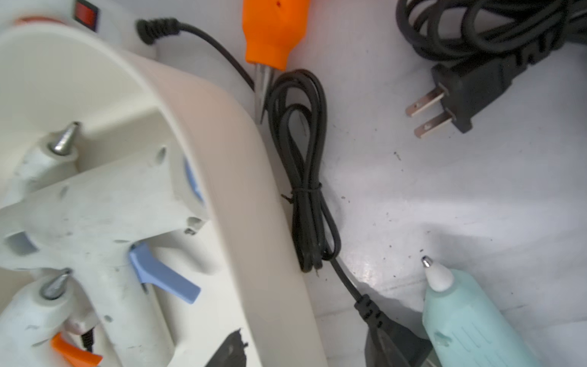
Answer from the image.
Input: between the spot at pixel x=204, y=321 and the spot at pixel x=561, y=154 which is further from camera
Output: The spot at pixel x=204, y=321
Input: Please verify whether the lens is less than 20 centimeters from the spot at pixel x=375, y=108.
Output: Yes
Input: Report the depth value at the spot at pixel x=561, y=159. Use centimetres. Roughly is fine.
Output: ~11 centimeters
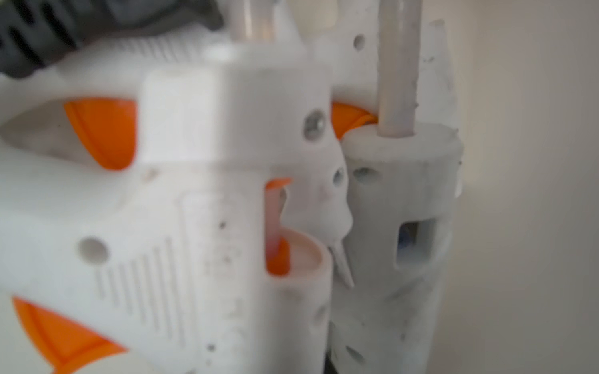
Input: between the spot at pixel x=10, y=363 and the spot at pixel x=494, y=65 which is further from camera
Output: The spot at pixel x=494, y=65
Input: Please verify whether the lens is less than 15 centimeters from the spot at pixel x=305, y=368.
Output: Yes
Input: Report the depth value at the spot at pixel x=2, y=331. Use centimetres. Roughly is fine.
Output: ~10 centimeters
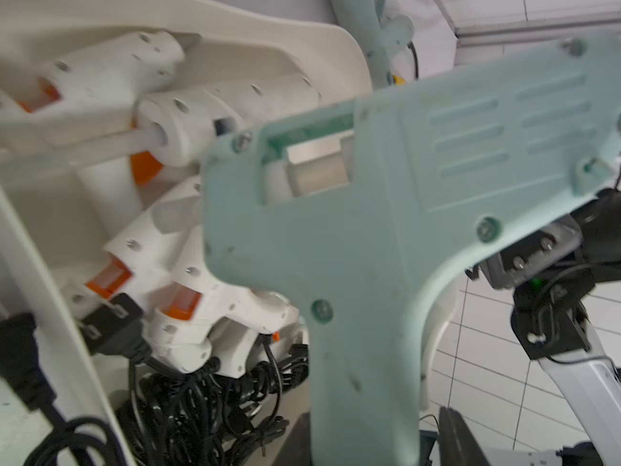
Input: between the spot at pixel x=442, y=223 and the spot at pixel x=191, y=300 which is further from camera
Output: The spot at pixel x=191, y=300
Input: Please verify whether the lens is less than 40 centimeters from the spot at pixel x=19, y=47.
Output: Yes
Input: Report the depth value at the spot at pixel x=529, y=393. Use centimetres. Roughly is fine.
Output: ~66 centimeters
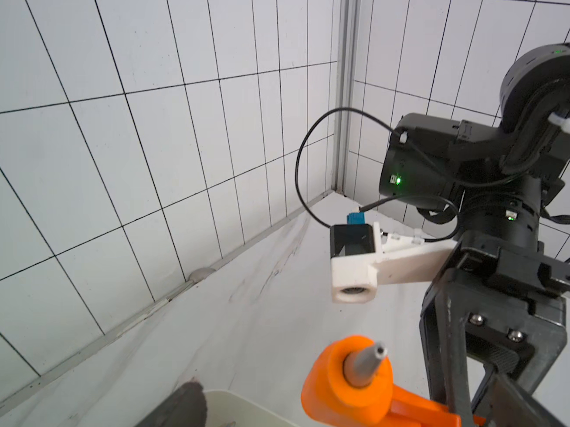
Input: between the spot at pixel x=145, y=45 and the spot at pixel x=516, y=413 which is further from camera
Output: The spot at pixel x=145, y=45
Input: Please verify whether the lens is less than 30 centimeters from the spot at pixel x=205, y=381.
Output: No
Input: Report the depth value at the spot at pixel x=544, y=418. Use centimetres. Roughly is fine.
Output: ~6 centimeters
